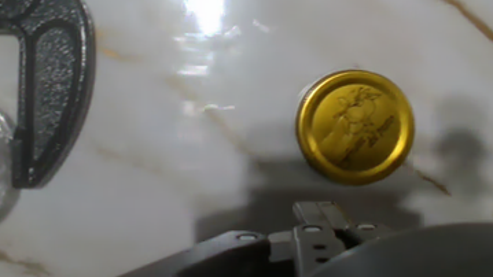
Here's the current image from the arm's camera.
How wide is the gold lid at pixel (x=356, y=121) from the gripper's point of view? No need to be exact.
7cm

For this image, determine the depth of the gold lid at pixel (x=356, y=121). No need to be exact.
38cm

